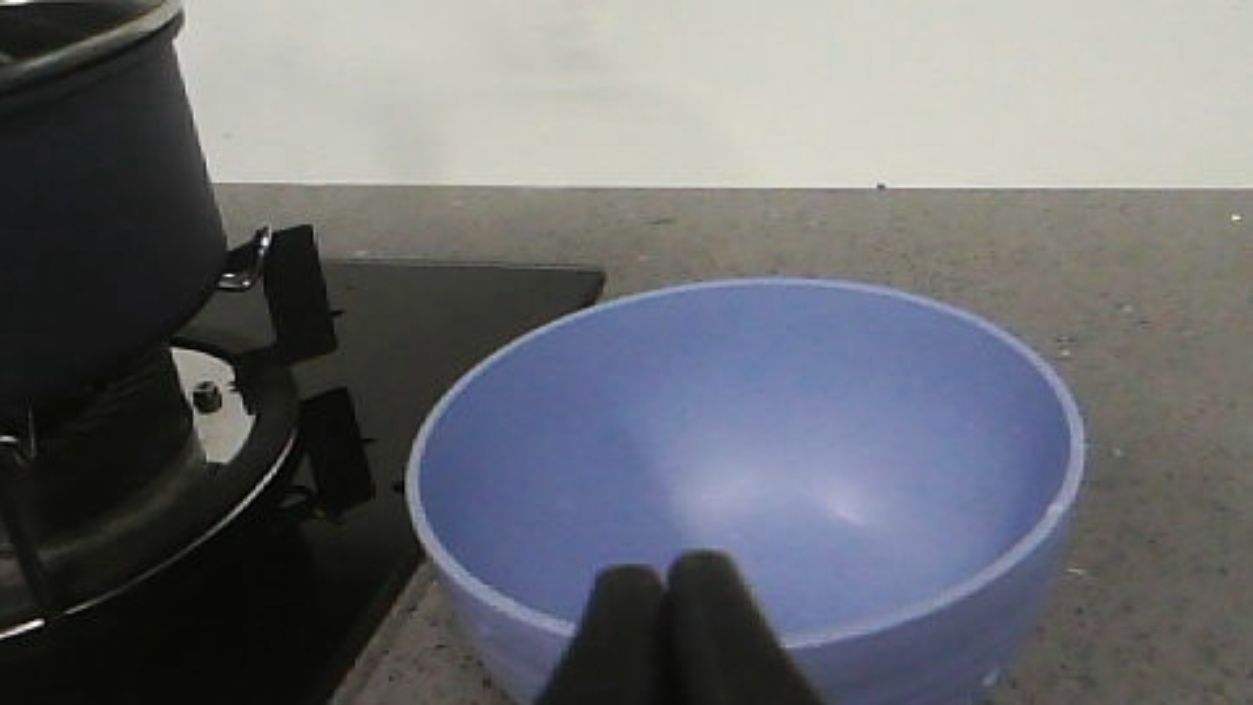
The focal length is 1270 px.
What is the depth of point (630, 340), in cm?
34.6
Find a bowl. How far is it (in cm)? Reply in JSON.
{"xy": [849, 437], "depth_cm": 35.4}
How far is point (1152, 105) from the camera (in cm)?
56.1
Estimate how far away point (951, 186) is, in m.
0.594
